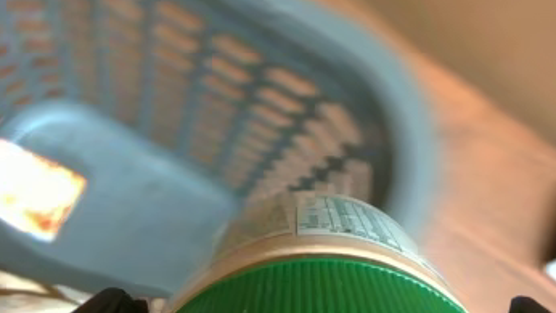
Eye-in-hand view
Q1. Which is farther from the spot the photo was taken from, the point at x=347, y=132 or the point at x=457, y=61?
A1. The point at x=457, y=61

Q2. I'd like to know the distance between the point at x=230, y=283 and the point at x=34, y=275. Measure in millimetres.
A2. Approx. 389 millimetres

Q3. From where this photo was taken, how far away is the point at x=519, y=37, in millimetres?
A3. Approx. 520 millimetres

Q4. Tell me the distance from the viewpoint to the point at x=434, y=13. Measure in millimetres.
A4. Approx. 564 millimetres

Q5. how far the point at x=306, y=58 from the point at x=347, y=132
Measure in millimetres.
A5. Approx. 47 millimetres

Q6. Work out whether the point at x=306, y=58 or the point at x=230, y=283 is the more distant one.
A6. The point at x=306, y=58

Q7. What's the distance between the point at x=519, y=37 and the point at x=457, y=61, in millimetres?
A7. Approx. 84 millimetres

